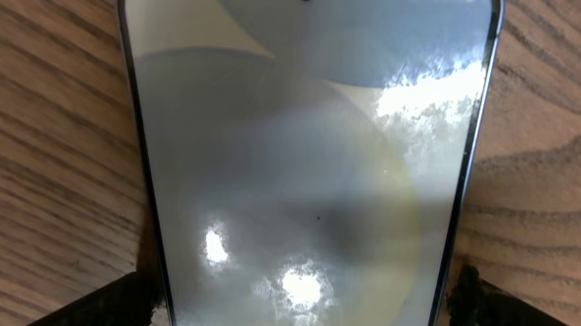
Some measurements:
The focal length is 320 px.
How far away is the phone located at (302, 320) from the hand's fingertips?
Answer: 0.8cm
